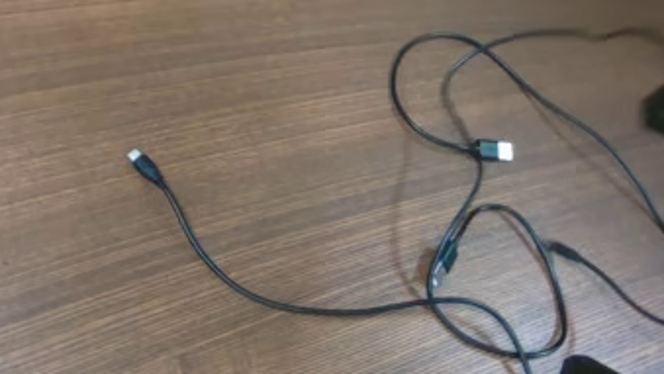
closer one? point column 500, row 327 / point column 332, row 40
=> point column 500, row 327
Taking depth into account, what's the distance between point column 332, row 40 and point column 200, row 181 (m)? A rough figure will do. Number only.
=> 0.17
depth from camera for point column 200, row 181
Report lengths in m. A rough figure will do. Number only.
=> 0.39
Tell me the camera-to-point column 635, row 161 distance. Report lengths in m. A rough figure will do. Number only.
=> 0.55
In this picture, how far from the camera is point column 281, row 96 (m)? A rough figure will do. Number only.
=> 0.45
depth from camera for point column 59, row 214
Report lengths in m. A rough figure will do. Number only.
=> 0.35
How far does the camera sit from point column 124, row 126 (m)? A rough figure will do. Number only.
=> 0.39
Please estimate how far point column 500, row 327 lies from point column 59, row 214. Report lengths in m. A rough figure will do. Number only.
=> 0.28
